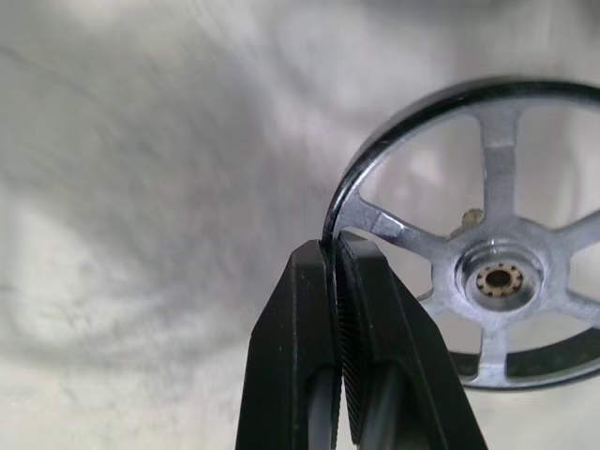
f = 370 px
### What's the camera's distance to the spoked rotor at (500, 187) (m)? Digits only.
0.08

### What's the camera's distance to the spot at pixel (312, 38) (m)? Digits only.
0.16

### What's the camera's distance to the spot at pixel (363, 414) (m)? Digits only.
0.06

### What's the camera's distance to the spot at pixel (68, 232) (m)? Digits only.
0.17

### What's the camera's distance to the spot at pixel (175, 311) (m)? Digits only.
0.18

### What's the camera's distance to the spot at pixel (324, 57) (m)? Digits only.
0.16

